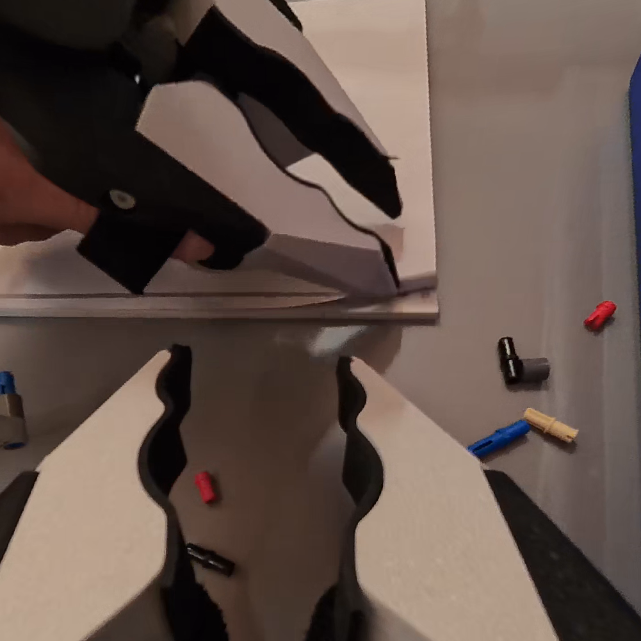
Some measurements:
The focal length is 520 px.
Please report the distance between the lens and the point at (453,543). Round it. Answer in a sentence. The estimated depth of the point at (453,543) from the camera is 3 inches.
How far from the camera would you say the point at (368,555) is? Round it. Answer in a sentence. The distance between the lens and the point at (368,555) is 3 inches.
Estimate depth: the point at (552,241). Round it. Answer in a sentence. Along the camera's viewing axis, the point at (552,241) is 8 inches out.
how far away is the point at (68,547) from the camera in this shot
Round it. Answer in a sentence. The camera is separated from the point at (68,547) by 3 inches.
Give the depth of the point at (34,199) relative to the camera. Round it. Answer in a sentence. The point at (34,199) appears at a camera distance of 5 inches.
